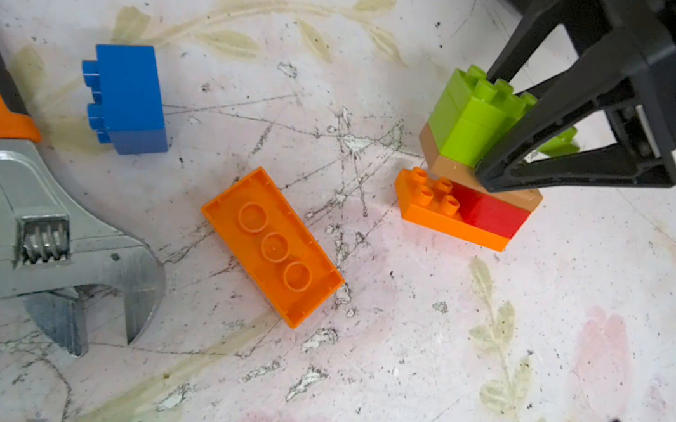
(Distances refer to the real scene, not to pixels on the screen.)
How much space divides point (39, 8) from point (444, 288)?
221 millimetres

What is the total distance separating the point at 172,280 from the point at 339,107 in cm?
11.4

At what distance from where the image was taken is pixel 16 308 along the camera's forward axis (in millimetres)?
178

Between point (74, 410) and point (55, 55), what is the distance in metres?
0.13

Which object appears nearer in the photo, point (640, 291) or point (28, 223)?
point (28, 223)

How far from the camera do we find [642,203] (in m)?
0.30

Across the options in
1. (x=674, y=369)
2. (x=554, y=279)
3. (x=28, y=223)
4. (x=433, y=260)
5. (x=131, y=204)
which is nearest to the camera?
(x=28, y=223)

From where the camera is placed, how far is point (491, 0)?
0.28 metres

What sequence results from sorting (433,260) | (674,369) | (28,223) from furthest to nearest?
(674,369) > (433,260) > (28,223)

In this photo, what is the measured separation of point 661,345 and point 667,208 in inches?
4.01

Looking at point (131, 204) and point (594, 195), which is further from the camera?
point (594, 195)

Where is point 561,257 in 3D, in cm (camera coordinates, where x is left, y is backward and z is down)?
(-14.9, -26.4, 2.9)

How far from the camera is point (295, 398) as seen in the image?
0.660 feet

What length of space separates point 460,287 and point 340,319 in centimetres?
7.3

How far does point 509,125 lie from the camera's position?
0.19m

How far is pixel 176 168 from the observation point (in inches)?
8.02

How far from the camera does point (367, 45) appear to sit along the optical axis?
246 millimetres

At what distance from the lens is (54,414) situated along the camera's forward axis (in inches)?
6.91

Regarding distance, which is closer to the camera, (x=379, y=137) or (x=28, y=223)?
(x=28, y=223)

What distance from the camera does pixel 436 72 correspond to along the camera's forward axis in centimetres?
25.8

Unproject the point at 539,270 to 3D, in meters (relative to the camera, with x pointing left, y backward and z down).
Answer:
(-0.129, -0.257, 0.036)

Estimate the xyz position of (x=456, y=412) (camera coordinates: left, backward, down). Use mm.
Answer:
(-65, -223, 102)

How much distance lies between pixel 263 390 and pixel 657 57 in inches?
7.73
